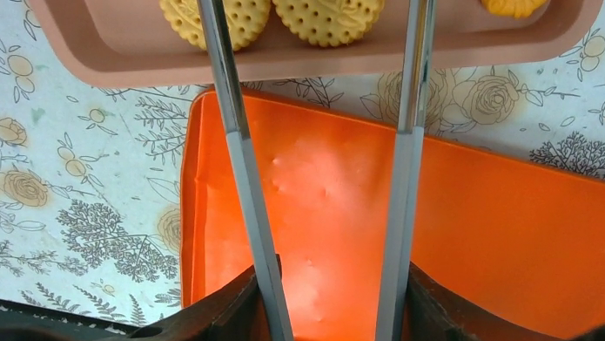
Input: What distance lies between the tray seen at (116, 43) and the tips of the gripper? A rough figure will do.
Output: about 15 centimetres
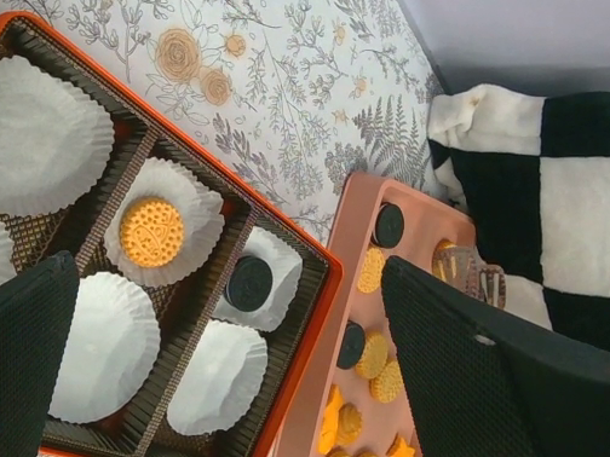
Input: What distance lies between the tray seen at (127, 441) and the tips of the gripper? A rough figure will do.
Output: about 25 centimetres
